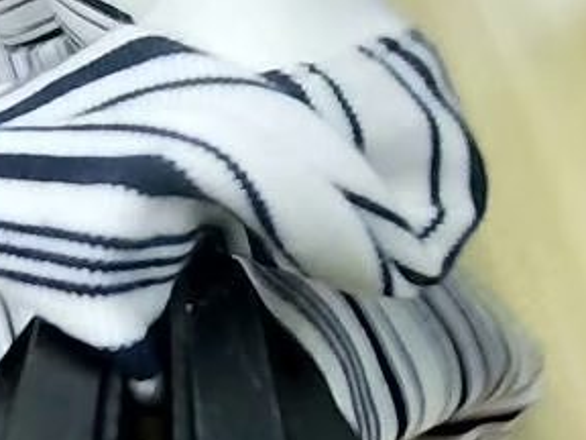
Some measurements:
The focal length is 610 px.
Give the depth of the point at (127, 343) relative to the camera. The camera is separated from the point at (127, 343) by 6.4 cm.
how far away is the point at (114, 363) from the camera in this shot The camera is separated from the point at (114, 363) by 6.4 cm.
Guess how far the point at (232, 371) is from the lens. Looking through the camera, the point at (232, 371) is about 6.4 cm away.
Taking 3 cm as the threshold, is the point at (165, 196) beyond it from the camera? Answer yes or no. Yes.
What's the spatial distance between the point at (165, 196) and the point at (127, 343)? The segment joining the point at (165, 196) and the point at (127, 343) has a length of 1.7 cm.
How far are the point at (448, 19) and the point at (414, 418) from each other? The segment joining the point at (448, 19) and the point at (414, 418) has a length of 17.8 cm.
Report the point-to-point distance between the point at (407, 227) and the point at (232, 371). The segment joining the point at (407, 227) and the point at (232, 371) has a length of 3.0 cm.
